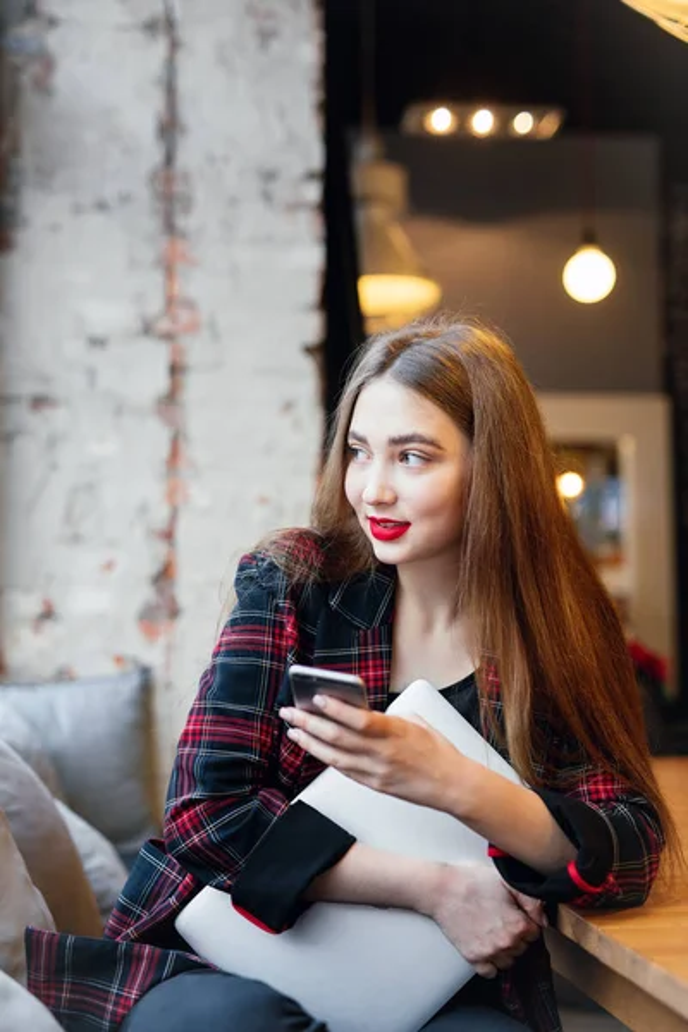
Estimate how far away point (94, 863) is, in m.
2.44
